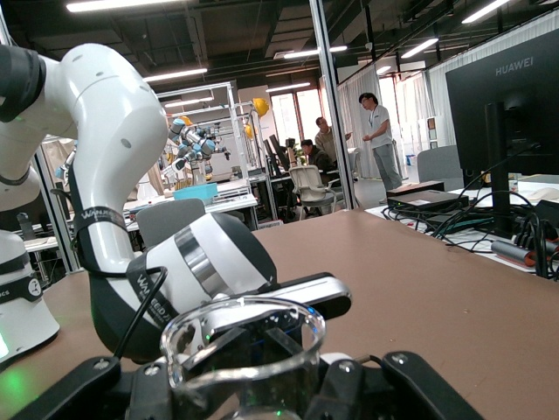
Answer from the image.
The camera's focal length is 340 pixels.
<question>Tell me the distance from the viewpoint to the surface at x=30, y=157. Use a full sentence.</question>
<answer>The surface at x=30, y=157 has a depth from the camera of 600 mm.</answer>
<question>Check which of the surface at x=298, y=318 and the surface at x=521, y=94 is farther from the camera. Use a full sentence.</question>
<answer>Between the surface at x=298, y=318 and the surface at x=521, y=94, the more distant from the lens is the surface at x=521, y=94.</answer>
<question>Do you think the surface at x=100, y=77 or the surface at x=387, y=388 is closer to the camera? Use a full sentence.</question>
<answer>Of the surface at x=100, y=77 and the surface at x=387, y=388, the shallower in depth is the surface at x=387, y=388.</answer>
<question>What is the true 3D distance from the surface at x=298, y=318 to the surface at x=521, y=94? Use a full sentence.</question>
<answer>From the surface at x=298, y=318 to the surface at x=521, y=94 it is 928 mm.</answer>
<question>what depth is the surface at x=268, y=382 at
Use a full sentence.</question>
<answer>The camera sees the surface at x=268, y=382 at a depth of 101 mm.</answer>
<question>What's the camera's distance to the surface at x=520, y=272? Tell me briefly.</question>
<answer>The depth of the surface at x=520, y=272 is 626 mm.</answer>
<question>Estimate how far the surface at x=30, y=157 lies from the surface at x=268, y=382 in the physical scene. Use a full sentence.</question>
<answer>The segment joining the surface at x=268, y=382 and the surface at x=30, y=157 has a length of 686 mm.</answer>
